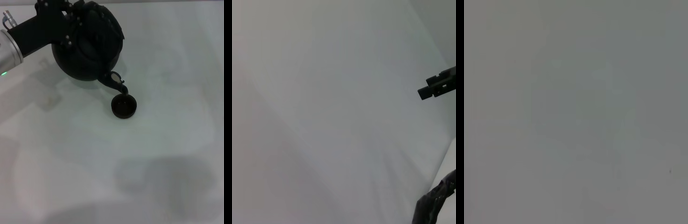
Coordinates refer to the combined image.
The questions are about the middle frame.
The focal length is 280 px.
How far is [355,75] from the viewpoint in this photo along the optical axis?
58.6 centimetres

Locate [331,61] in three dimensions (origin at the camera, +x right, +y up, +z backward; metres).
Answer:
(-0.025, 0.097, -0.545)

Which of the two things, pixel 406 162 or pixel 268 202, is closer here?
pixel 268 202

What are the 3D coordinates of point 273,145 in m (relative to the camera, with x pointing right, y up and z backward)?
(-0.098, -0.046, -0.394)

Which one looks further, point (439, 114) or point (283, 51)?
point (439, 114)

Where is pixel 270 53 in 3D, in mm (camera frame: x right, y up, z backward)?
(-115, 92, -444)

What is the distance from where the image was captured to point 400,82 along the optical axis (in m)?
0.704

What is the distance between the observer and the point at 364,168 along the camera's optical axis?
513 mm

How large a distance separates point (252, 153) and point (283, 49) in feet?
0.610

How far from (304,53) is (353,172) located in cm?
22.4

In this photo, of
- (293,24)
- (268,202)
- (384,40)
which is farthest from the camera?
(384,40)

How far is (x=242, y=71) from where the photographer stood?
39.7 centimetres

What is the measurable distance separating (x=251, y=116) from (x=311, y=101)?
11.9cm

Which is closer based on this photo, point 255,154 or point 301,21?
point 255,154

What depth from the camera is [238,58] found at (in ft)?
1.306

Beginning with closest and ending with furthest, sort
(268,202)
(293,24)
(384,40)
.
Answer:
(268,202), (293,24), (384,40)

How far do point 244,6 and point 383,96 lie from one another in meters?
0.337

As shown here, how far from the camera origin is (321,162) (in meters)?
0.447

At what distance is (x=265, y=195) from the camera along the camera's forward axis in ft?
1.184

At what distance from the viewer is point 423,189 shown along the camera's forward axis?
2.058ft

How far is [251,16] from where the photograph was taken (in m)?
0.438

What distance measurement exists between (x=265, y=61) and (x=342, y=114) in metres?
0.168

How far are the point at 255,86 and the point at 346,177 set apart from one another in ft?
0.678
